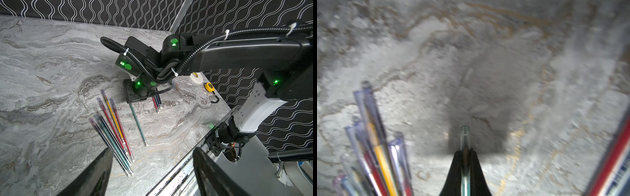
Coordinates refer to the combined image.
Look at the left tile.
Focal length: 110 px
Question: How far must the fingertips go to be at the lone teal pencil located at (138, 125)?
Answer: ~11.9 in

